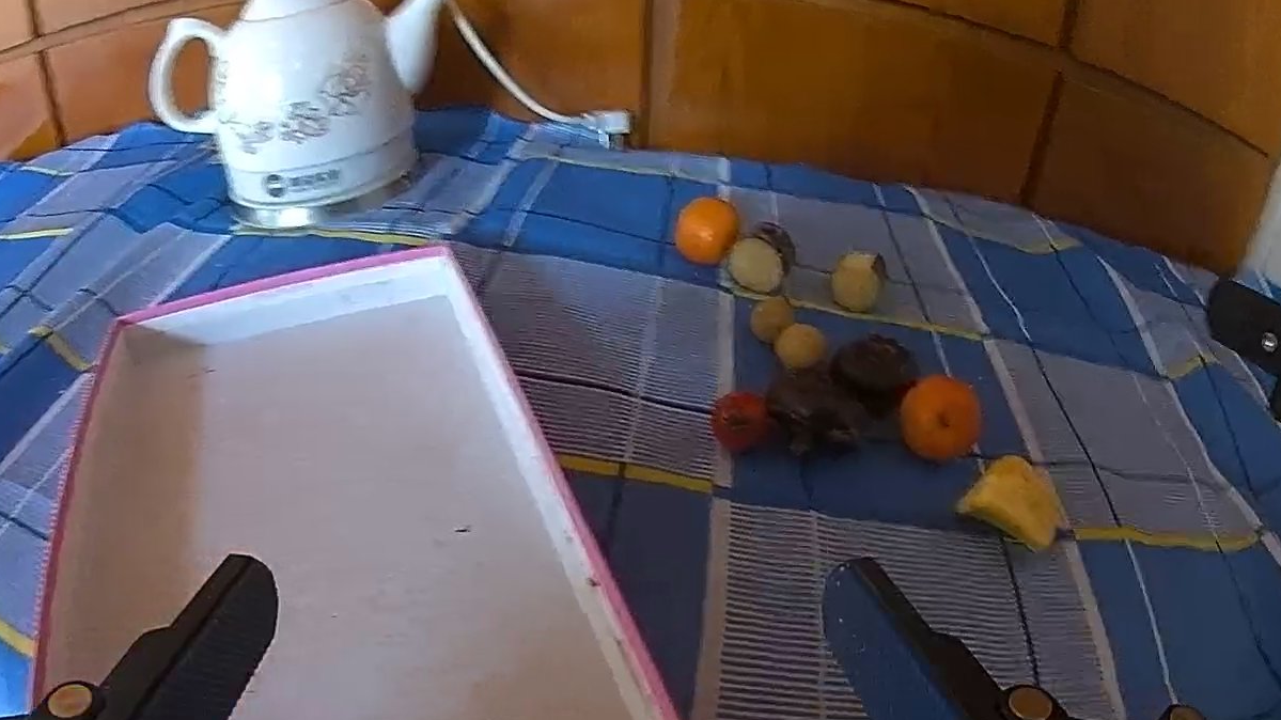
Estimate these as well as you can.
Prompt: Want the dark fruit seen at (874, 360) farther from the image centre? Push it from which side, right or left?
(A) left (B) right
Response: (A) left

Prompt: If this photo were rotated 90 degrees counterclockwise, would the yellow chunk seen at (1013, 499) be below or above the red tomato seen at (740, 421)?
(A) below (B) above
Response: (B) above

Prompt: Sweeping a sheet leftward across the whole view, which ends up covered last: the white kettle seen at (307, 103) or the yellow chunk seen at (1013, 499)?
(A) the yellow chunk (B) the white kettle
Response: (B) the white kettle

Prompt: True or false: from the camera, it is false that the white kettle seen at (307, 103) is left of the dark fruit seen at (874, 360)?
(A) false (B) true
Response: (A) false

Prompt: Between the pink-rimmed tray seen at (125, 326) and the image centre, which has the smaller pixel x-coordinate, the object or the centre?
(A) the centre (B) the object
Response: (B) the object

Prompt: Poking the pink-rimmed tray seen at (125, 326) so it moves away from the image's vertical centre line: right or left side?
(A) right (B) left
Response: (A) right

